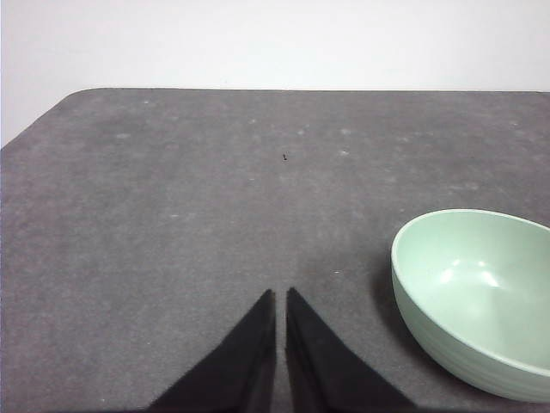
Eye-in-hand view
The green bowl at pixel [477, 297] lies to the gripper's right.
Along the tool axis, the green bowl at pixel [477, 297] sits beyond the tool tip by 139 mm.
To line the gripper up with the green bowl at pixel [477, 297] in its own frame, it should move 141 mm right and 90 mm down.
